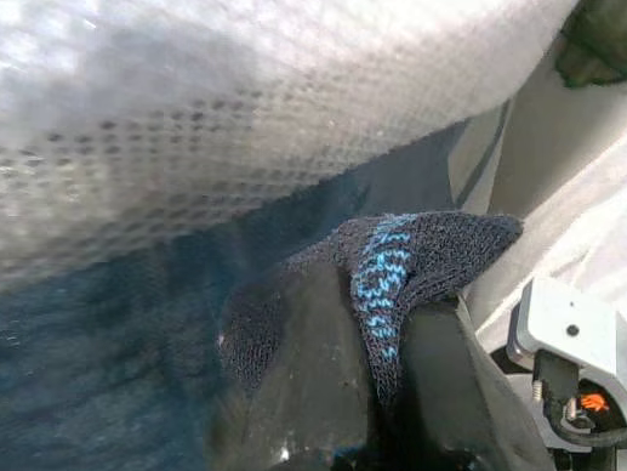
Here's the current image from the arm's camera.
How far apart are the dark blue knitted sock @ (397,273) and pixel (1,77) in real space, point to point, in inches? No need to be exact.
I'd say 4 in.
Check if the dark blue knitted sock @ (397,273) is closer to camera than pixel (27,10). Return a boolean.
true
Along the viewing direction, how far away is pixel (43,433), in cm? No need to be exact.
Maybe 24 cm.
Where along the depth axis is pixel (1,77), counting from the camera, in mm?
Pixel (1,77) sits about 120 mm away.
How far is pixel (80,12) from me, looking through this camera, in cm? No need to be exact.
I'd estimate 12 cm.
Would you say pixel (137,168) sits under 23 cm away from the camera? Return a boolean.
true
